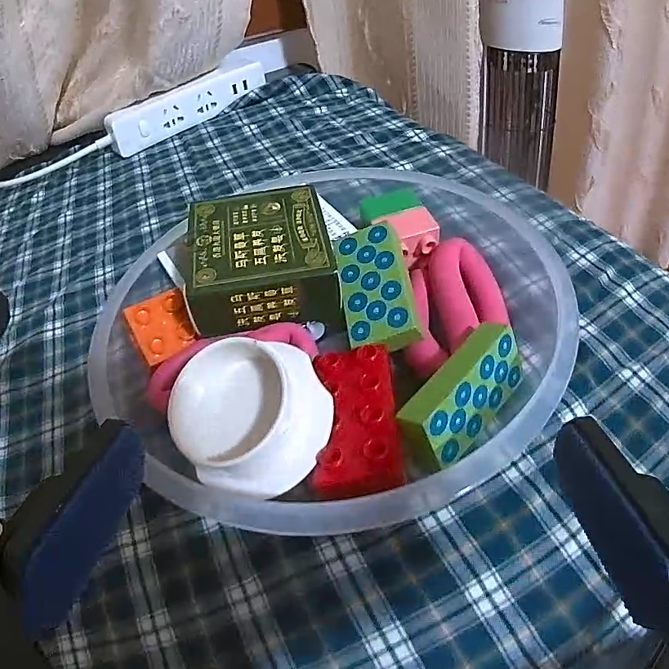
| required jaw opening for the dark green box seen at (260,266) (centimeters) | 6.7 |
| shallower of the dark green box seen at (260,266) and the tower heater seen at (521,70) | dark green box |
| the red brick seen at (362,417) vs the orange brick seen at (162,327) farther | orange brick |
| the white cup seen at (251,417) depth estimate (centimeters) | 17.1 |
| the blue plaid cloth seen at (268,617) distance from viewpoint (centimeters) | 14.4 |
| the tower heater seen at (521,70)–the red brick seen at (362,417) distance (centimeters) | 56.0 |
